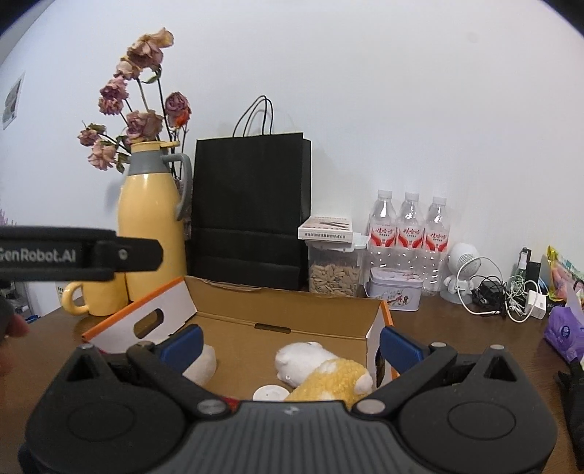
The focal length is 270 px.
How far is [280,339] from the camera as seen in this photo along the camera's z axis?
0.398 m

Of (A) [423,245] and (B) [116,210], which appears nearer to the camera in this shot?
(A) [423,245]

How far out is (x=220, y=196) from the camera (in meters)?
0.554

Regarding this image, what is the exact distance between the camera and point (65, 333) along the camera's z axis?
1.094ft

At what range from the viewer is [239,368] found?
0.325 meters

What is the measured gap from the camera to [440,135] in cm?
50.8

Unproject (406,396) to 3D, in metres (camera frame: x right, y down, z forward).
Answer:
(0.029, 0.035, 0.060)

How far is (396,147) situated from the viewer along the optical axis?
54.1 centimetres

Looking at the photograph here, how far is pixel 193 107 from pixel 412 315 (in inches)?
28.84

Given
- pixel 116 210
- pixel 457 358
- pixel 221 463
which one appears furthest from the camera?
pixel 116 210

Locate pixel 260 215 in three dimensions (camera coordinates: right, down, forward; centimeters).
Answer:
(-6.6, -9.6, 53.9)

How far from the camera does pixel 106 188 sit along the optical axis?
0.745 meters

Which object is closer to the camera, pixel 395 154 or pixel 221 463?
pixel 221 463

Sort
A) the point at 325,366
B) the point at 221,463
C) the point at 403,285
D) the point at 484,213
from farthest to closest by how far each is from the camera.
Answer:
the point at 484,213, the point at 403,285, the point at 325,366, the point at 221,463

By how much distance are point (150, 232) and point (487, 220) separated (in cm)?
74.0

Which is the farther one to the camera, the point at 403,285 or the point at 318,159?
the point at 318,159

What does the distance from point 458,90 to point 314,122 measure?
0.373 m

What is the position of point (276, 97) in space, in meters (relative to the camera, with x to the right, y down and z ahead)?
(-0.038, -0.399, 0.565)

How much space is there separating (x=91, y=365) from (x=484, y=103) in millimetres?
779

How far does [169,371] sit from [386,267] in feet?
1.819

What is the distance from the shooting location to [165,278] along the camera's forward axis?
48.1 centimetres

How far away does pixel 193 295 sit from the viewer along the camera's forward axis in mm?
441

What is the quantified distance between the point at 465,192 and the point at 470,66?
34.0 cm
